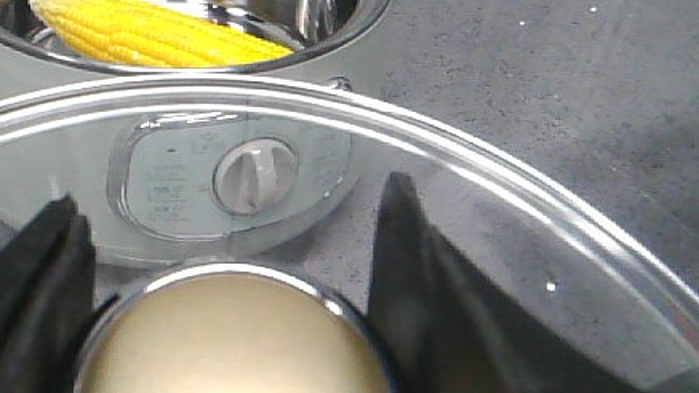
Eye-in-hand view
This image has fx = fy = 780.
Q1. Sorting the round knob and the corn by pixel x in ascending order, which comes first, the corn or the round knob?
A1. the corn

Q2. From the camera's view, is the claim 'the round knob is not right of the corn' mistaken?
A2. yes

